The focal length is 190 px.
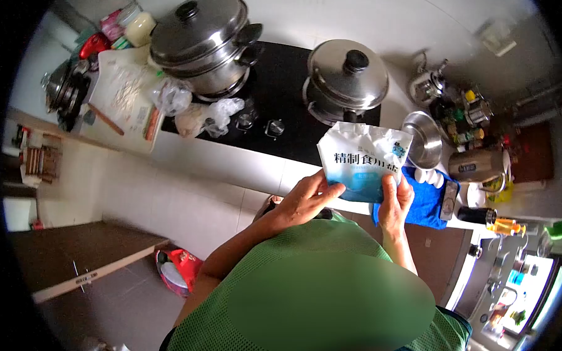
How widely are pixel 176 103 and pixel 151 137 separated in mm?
177

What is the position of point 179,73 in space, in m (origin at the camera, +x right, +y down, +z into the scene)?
(-0.268, -0.261, 0.395)

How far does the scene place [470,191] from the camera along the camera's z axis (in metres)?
0.50

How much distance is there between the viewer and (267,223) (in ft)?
0.99

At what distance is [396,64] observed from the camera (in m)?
0.52

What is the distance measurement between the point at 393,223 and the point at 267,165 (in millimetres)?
381

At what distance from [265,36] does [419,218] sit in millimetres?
890

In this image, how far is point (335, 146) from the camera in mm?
243

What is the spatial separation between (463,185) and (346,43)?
2.346 ft

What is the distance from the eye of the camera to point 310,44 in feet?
1.88

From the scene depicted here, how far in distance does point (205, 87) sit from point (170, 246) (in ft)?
4.04

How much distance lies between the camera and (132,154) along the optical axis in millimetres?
598

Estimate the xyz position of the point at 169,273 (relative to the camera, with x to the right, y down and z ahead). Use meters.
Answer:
(-0.743, 0.652, 0.985)

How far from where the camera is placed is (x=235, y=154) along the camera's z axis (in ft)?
1.85

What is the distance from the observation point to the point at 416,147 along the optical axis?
21.41 inches

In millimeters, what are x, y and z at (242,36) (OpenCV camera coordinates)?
(-88, -297, 327)

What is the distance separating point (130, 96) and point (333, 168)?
841 mm

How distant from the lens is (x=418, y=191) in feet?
1.77
